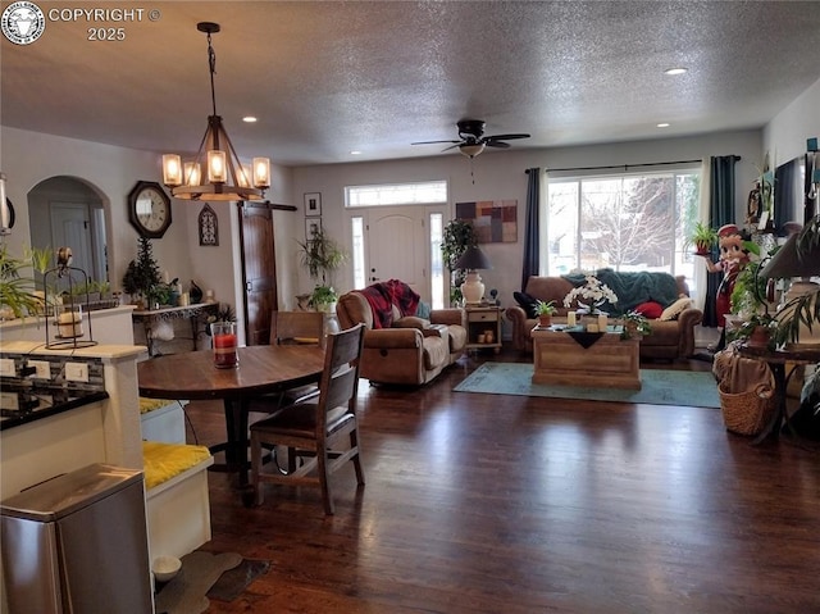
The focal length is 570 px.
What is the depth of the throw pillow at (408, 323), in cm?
584.0
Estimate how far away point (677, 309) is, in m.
6.328
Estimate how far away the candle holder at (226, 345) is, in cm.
303.3
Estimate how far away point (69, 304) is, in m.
2.084
